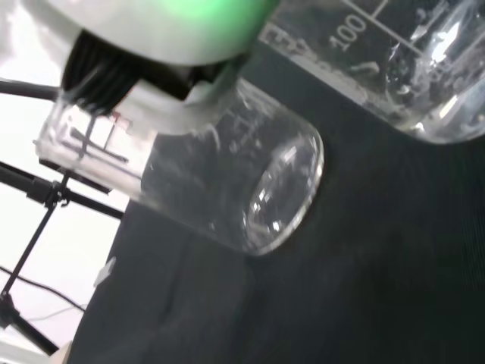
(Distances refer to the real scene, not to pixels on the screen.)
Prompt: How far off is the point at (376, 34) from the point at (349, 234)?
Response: About 2.6 inches apart.

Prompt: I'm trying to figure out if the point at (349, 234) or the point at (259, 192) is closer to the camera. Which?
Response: The point at (349, 234) is closest.

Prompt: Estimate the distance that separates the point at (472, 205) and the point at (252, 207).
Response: Somewhere around 3.6 inches.

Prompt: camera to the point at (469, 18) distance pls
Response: Approximately 4.3 inches.

